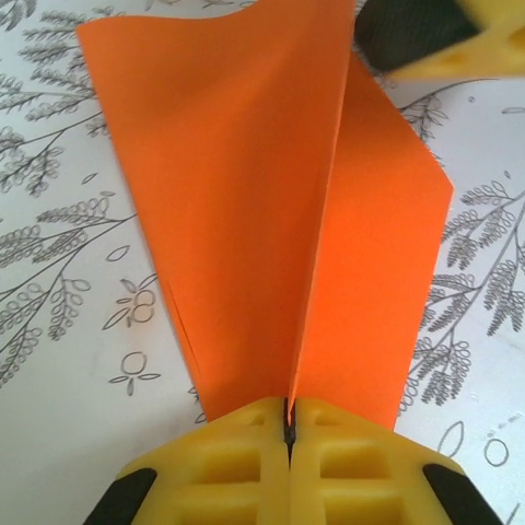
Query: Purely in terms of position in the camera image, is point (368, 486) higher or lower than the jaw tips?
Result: lower
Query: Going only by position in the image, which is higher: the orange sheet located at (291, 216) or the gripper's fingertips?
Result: the orange sheet located at (291, 216)
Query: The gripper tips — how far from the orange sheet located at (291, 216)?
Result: approx. 0.056 m
